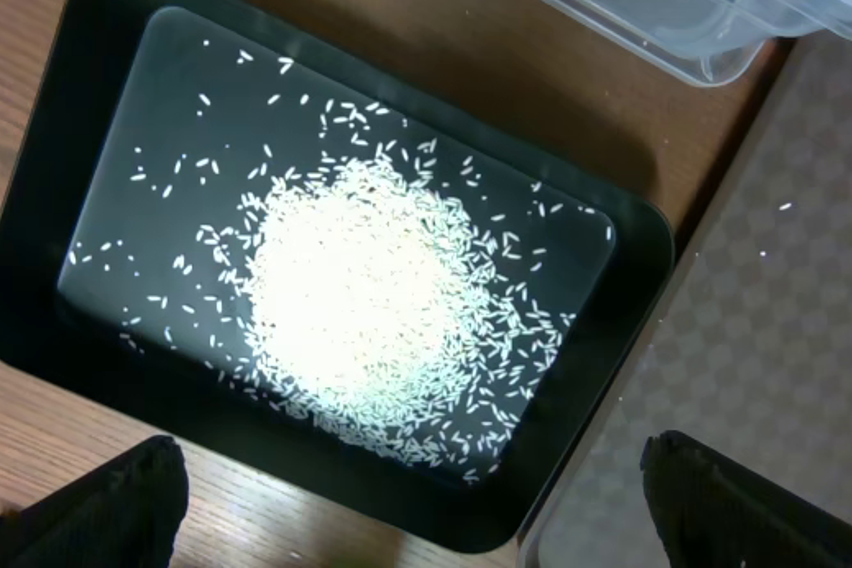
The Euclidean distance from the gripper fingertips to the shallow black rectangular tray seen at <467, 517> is 0.207 meters.
